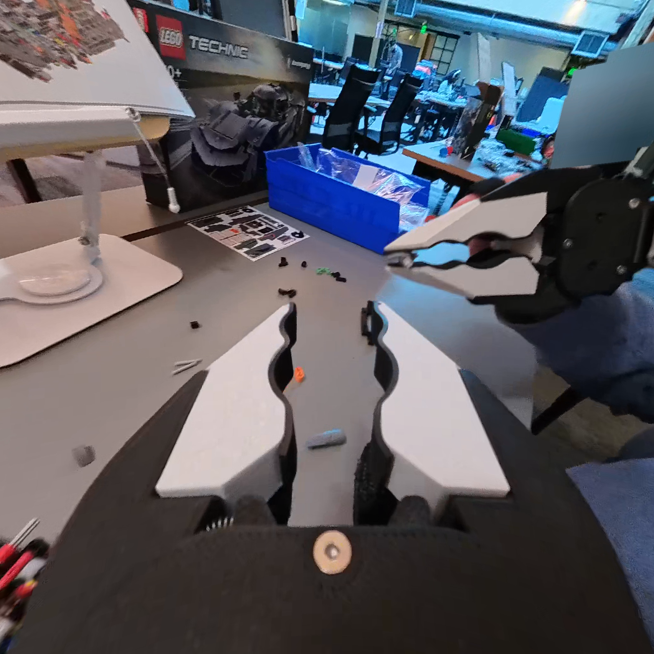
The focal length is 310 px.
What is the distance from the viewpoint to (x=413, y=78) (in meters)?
2.841

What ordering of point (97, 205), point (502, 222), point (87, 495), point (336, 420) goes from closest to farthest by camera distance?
1. point (87, 495)
2. point (502, 222)
3. point (336, 420)
4. point (97, 205)

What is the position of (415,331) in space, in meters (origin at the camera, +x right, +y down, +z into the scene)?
(0.031, 0.002, 0.110)

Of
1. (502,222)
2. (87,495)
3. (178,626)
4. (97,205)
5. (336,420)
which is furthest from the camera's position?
(97,205)

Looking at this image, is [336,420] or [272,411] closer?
[272,411]

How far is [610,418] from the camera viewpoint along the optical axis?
1436 mm

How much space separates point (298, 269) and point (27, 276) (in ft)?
1.059

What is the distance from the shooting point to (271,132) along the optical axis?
2.178ft

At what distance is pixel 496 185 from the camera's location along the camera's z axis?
22.1 centimetres

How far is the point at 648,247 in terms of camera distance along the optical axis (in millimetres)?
194

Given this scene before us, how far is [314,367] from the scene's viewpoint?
347mm

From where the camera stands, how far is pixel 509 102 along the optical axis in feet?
8.600

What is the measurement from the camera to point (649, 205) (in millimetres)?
188

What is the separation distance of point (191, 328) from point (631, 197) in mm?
390

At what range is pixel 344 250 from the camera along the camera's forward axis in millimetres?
578

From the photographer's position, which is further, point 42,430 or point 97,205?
point 97,205

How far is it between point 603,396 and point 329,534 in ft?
1.396

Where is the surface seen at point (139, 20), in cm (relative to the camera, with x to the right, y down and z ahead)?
(-23.3, -38.1, 40.5)

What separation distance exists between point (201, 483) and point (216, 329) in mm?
320

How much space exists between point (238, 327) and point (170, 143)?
0.334 m

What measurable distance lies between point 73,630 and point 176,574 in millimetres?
15

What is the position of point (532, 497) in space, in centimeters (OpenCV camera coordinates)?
(4.0, 3.3, 5.8)

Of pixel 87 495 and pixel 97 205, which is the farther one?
pixel 97 205
